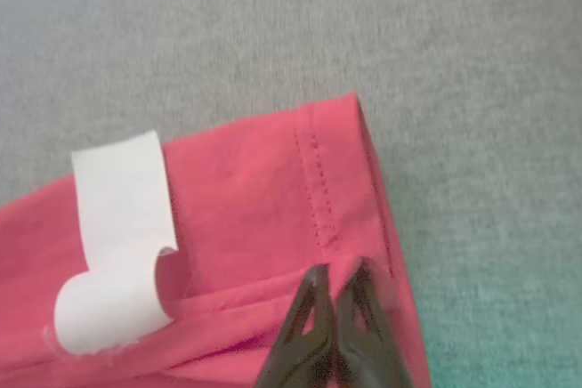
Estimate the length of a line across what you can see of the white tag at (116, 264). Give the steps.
True span ≈ 5.7 cm
Edge pixels: (109, 348), (129, 138)
Span in the image = √((129 − 109)² + (348 − 138)²) = 211 px
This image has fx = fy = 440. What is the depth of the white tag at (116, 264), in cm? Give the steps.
Depth = focal length × true span / span in the image = 440 × 5.7 / 211 = 11.9 cm
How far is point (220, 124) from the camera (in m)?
0.15
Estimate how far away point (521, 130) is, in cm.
12.6
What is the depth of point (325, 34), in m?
0.15
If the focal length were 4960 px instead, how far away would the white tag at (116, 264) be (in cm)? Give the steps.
Depth = focal length × true span / span in the image = 4960 × 5.7 / 211 = 134.0 cm
